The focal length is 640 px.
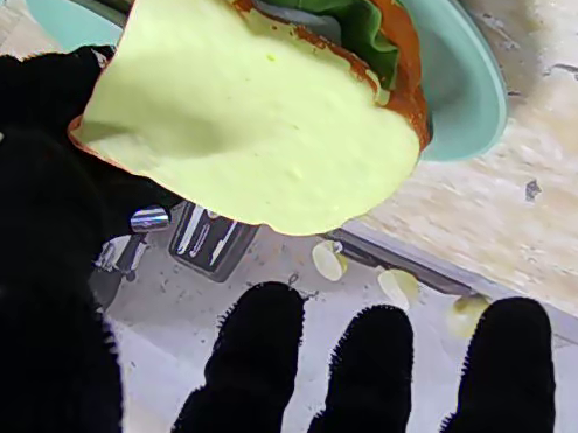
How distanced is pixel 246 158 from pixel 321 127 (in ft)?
0.12

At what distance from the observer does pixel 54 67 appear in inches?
11.95

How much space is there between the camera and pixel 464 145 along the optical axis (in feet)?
0.94

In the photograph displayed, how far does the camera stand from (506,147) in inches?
12.44

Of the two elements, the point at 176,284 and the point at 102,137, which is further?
the point at 176,284

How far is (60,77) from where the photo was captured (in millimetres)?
302

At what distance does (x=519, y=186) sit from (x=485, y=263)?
180mm

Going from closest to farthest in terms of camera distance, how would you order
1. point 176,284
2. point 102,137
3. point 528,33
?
point 528,33 < point 102,137 < point 176,284

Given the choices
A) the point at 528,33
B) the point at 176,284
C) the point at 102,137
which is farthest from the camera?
the point at 176,284

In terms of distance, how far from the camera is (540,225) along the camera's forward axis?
0.39 meters

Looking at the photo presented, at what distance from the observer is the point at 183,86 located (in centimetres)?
24.1

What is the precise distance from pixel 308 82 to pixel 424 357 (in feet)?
1.46

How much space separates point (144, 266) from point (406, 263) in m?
0.31

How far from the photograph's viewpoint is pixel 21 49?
28.69 inches

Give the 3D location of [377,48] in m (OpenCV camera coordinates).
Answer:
(0.033, -0.062, 0.240)

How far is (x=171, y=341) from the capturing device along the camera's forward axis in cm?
71.1

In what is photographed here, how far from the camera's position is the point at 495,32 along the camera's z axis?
238mm

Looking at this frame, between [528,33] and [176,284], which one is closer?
[528,33]

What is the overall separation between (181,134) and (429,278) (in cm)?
42.1

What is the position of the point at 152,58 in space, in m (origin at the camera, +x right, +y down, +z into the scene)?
(-0.050, -0.057, 0.237)

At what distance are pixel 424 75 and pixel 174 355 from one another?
1.683 ft

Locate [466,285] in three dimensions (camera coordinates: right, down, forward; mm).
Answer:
(170, 67, 611)
